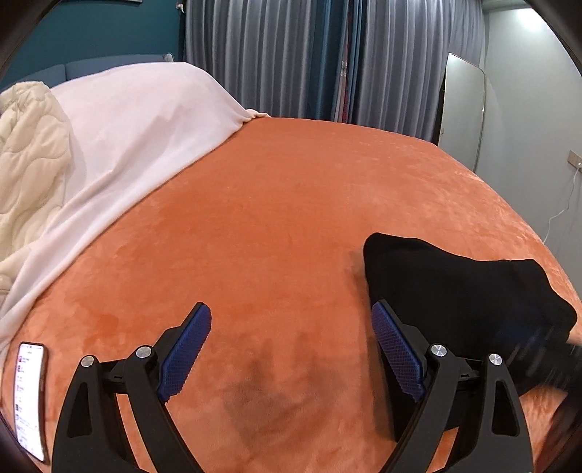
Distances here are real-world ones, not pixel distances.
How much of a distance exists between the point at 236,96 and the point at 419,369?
208.6 centimetres

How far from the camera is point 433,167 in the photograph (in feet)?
2.302

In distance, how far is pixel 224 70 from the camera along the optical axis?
4.705 ft

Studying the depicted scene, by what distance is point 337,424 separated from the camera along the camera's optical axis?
132 mm

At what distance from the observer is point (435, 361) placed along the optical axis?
0.212ft

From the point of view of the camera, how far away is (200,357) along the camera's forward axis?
6.81 inches

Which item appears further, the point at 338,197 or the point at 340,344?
the point at 338,197

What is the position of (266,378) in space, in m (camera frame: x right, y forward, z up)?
(-0.022, 0.164, -0.112)

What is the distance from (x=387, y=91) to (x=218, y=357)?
6.573 feet

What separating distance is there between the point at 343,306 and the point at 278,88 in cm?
187.7

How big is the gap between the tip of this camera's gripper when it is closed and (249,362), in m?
0.089

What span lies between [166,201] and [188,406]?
0.380 m

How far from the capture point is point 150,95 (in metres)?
0.425

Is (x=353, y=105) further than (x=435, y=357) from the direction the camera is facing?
Yes

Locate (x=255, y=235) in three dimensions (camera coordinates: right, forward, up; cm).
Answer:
(-5.2, 31.8, 1.3)

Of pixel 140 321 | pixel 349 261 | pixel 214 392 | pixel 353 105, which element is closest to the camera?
pixel 214 392

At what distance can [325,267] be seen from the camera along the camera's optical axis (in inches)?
10.83

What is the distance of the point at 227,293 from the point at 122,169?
0.391 meters

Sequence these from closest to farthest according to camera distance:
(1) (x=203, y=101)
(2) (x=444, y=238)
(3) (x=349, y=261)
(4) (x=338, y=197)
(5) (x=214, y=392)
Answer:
(5) (x=214, y=392) → (3) (x=349, y=261) → (2) (x=444, y=238) → (4) (x=338, y=197) → (1) (x=203, y=101)

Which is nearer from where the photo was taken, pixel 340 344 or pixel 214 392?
pixel 214 392

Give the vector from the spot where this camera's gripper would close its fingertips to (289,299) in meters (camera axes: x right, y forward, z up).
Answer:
(-0.002, 0.104, -0.022)

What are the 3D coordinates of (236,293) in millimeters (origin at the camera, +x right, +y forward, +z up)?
(-60, 236, -53)

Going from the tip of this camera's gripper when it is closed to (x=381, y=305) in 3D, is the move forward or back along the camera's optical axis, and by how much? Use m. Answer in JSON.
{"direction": "back", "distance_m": 0.020}

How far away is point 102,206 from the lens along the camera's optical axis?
32.0cm

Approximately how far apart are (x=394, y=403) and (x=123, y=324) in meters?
0.276

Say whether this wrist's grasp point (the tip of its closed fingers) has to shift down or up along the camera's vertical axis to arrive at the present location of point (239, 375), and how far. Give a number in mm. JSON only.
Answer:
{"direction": "down", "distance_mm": 75}

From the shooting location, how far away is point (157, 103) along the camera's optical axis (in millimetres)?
441
